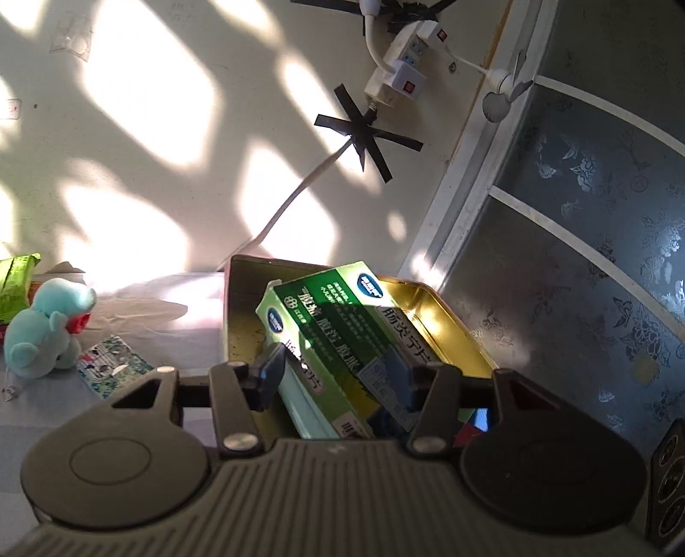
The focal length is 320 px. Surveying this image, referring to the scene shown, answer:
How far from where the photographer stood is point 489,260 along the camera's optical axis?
23.75 inches

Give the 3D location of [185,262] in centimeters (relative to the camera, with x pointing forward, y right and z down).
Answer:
(42.1, -21.2, -2.0)

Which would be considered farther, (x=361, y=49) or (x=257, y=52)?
(x=361, y=49)

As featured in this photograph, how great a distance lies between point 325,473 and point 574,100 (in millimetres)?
699

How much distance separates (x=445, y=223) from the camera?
2.107ft

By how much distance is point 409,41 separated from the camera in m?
0.350

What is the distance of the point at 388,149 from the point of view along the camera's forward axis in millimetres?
505

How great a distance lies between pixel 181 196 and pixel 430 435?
0.399 meters

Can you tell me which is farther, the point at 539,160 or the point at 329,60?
the point at 539,160

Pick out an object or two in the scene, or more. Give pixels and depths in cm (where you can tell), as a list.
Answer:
- patterned glass panel (578, 257)
- patterned card (114, 366): 21.3 cm
- teal plush toy (47, 330)
- power strip (398, 73): 35.1 cm
- green packet (15, 283)
- green medicine box (338, 326)

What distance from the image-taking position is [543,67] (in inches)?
17.59

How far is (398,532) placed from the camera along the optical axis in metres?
0.037

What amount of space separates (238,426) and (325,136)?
0.435 m

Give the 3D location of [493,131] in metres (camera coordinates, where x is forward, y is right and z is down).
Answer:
(0.550, 0.329, -0.298)

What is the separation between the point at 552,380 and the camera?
485 mm

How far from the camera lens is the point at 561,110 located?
1.447ft

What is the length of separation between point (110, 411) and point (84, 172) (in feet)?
1.152

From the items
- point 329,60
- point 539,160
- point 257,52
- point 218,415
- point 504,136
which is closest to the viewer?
point 218,415
